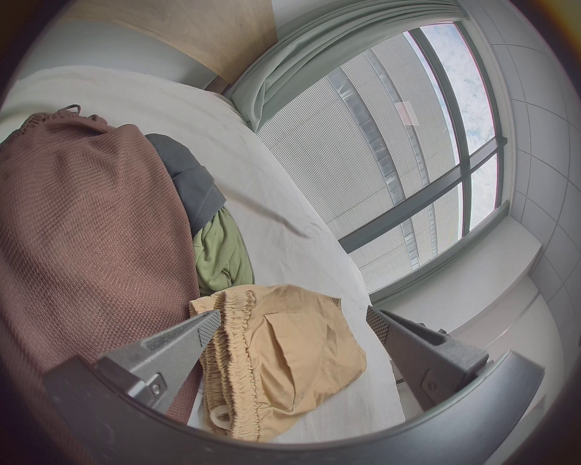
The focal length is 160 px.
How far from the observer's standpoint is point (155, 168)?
0.407ft

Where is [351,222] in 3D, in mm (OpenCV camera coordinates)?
(570, -104, 1410)

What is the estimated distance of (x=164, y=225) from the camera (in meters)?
0.124

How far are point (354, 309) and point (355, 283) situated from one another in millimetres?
397

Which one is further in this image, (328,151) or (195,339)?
(328,151)

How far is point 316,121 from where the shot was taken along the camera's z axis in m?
0.941

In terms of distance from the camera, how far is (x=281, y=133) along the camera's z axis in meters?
0.994

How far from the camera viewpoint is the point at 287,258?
384 millimetres

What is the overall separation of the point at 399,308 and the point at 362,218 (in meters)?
1.393

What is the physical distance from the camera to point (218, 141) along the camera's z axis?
0.379 m

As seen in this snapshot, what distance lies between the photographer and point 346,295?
66.5 centimetres

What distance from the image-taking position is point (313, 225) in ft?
2.629

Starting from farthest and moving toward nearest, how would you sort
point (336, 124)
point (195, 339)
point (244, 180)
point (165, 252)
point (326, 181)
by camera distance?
point (326, 181)
point (336, 124)
point (244, 180)
point (165, 252)
point (195, 339)

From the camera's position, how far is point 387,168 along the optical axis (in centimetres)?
112.0

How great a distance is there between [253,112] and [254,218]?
0.776 meters

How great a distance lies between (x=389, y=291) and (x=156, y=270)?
7.694ft

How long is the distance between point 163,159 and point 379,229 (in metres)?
1.544

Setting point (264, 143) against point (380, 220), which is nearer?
point (264, 143)

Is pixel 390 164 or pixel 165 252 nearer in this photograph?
pixel 165 252

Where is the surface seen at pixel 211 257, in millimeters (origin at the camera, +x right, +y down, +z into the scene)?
(-92, 27, 169)

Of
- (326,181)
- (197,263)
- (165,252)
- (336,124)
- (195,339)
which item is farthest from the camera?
(326,181)

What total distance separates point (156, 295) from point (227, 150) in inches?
16.63

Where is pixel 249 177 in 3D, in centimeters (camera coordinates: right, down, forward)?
(-11.7, -16.0, 42.8)
